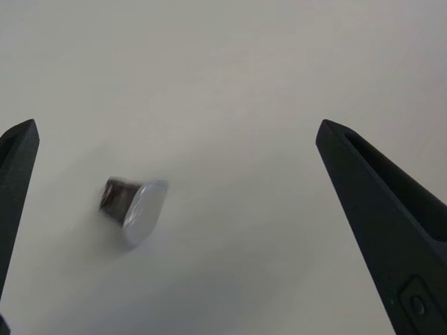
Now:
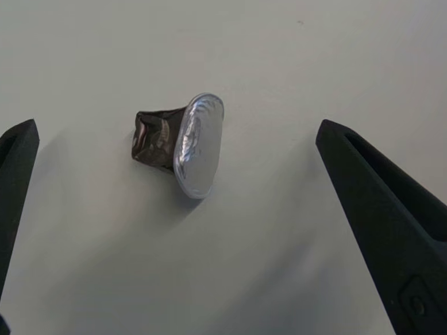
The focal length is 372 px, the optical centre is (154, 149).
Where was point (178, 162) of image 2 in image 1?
[127, 222]
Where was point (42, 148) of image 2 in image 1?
[39, 184]
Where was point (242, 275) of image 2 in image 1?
[160, 296]
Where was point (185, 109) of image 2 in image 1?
[139, 188]
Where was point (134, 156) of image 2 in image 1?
[100, 208]
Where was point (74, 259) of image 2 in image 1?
[49, 266]
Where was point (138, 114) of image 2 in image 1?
[109, 179]
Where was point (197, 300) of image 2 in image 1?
[127, 307]
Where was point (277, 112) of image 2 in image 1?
[206, 190]
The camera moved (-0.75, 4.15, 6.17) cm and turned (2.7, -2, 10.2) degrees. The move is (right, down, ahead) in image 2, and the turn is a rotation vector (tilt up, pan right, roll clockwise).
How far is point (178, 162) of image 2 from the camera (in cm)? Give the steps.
Same point in image 1: (127, 222)
Lens distortion: small
Without the rotation = (127, 222) rotated by (-2.7, 2, -10.2) degrees = (155, 243)
Shift in y = 243 - 162 = 81 px
Pixels from centre = 243 - 149 = 94 px
Depth = (focal length · move down - pixels from centre · move ahead) / shift = (372 · 4.15 - 94 · 6.17) / 81 = (1543.8 - 579.98) / 81 = 963.82 / 81 = 11.9 cm
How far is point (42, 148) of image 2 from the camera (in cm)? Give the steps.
Same point in image 1: (39, 184)
Lens distortion: small
Without the rotation = (39, 184) rotated by (-2.7, 2, -10.2) degrees = (62, 220)
Shift in y = 220 - 148 = 72 px
Pixels from centre = 220 - 149 = 71 px
Depth = (focal length · move down - pixels from centre · move ahead) / shift = (372 · 4.15 - 71 · 6.17) / 72 = (1543.8 - 438.07) / 72 = 1105.73 / 72 = 15.4 cm
